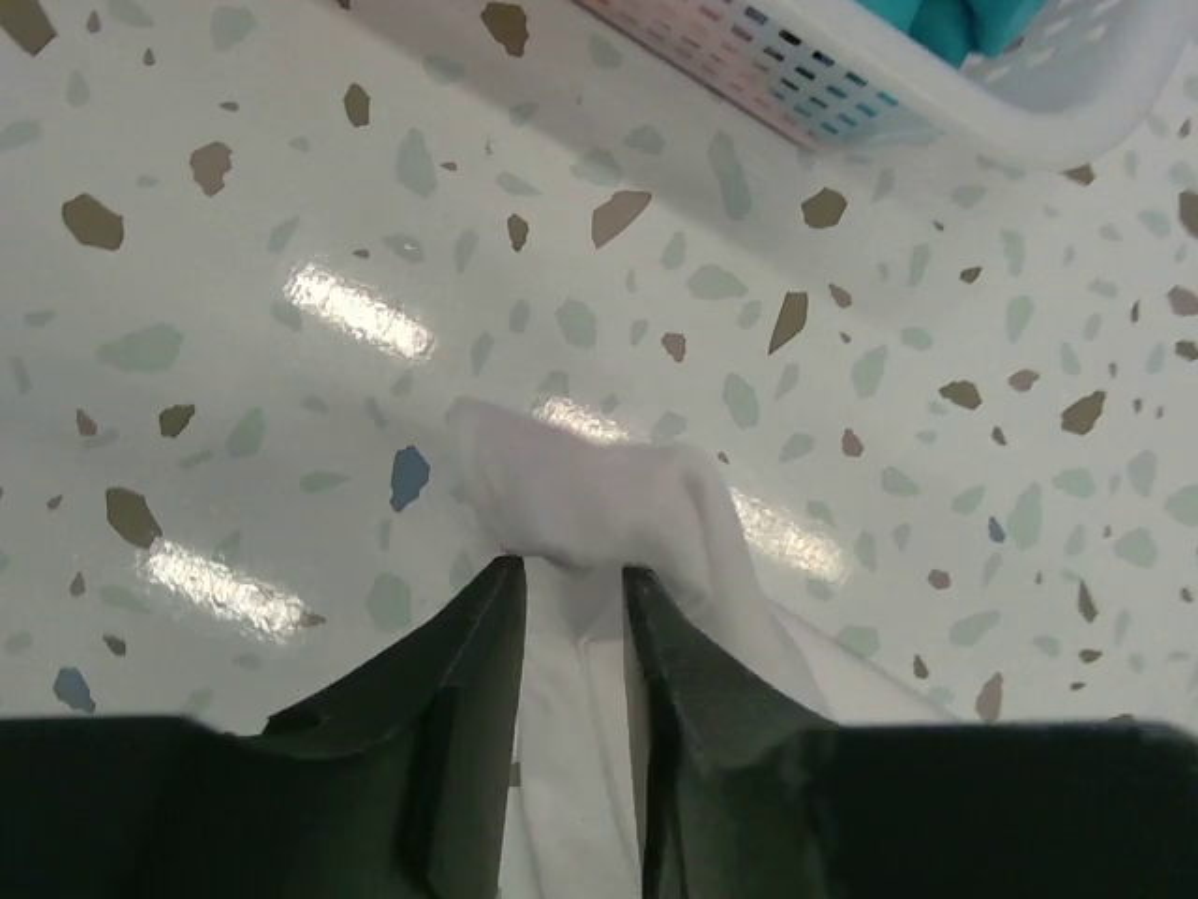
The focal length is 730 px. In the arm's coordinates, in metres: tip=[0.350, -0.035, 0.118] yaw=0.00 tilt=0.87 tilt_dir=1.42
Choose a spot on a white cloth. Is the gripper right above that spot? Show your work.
White cloth: pixel (584, 506)
Spot straight below the gripper: (530, 534)
Error right in the image: about 0.018 m
Error up in the image: about 0.009 m
Image right, in the arm's axes = (cos(yaw), sin(yaw)) = (cos(0.00), sin(0.00)) = (1.000, 0.000)
Image up, in the arm's axes = (-sin(yaw), cos(yaw)) = (0.000, 1.000)
Move = error right * image right + error up * image up = 0.018 * (1.000, 0.000) + 0.009 * (0.000, 1.000) = (0.018, 0.009) m
Target = tip + move = (0.350, -0.035) + (0.018, 0.009) = (0.368, -0.026) m
Distance to move = sqrt(0.018^2 + 0.009^2) = 0.02012 m
Lined up (within 0.02 m)? 0.02012 >= 0.02, so no
